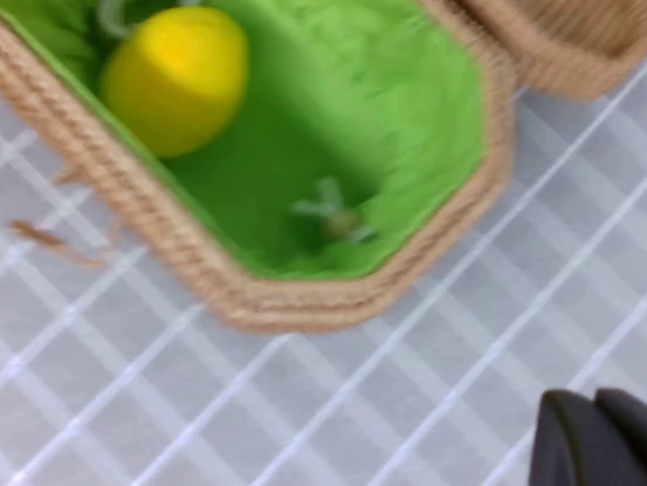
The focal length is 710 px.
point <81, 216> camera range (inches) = 16.2
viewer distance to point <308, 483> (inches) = 16.3
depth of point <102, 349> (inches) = 15.9
